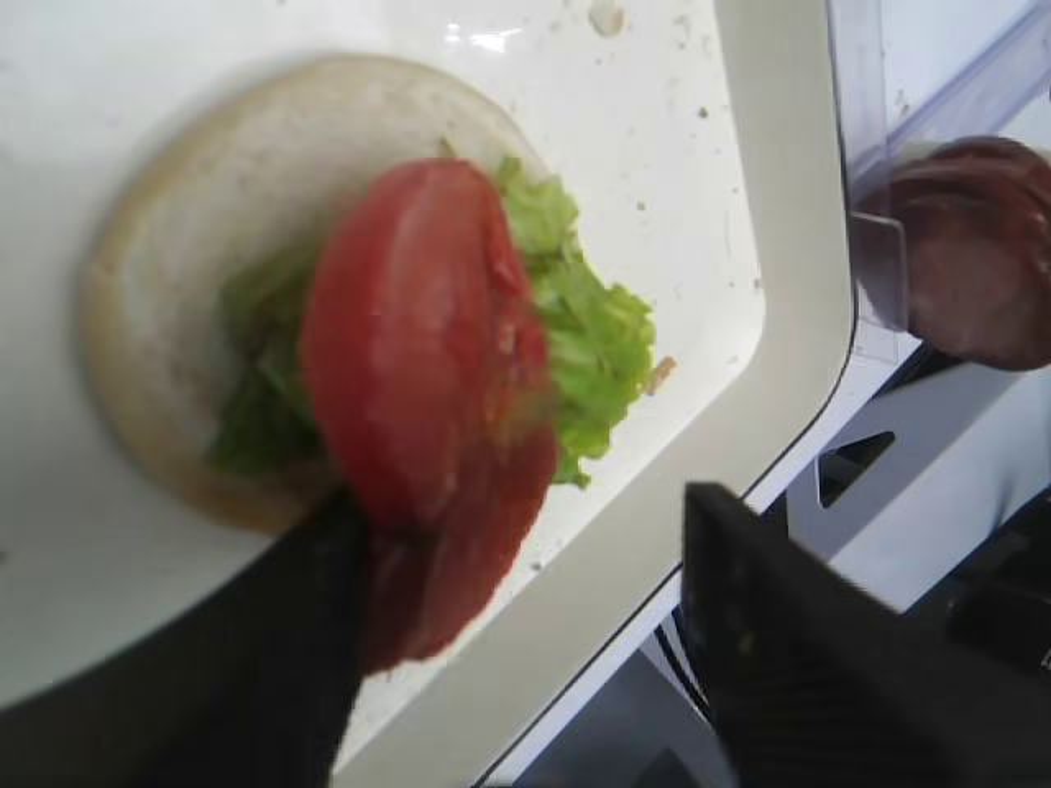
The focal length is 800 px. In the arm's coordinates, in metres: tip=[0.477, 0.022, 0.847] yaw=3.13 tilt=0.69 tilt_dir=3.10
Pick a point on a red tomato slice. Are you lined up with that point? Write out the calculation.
Red tomato slice: at (417, 343)
Spot straight below the gripper: (348, 412)
Offset right in the image ≈ -0.017 m, after correcting for the viewing angle (in raw pixels, the point is right of the landing spot)
Offset up in the image ≈ 0.037 m
Image right, in the arm's axes = (cos(yaw), sin(yaw)) = (cos(3.13), sin(3.13)) = (-1.000, 0.012)
Image up, in the arm's axes = (-sin(yaw), cos(yaw)) = (-0.012, -1.000)
Move = offset right · image right + offset up · image up = -0.017 · (-1.000, 0.012) + 0.037 · (-0.012, -1.000) = (0.017, -0.037) m
New position = tip + move = (0.477, 0.022) + (0.017, -0.037) = (0.494, -0.015) m
Distance to move = √(0.017² + (-0.037)²) = 0.041 m
Lined up (within 0.02 m)? 0.041 ≥ 0.02, so no
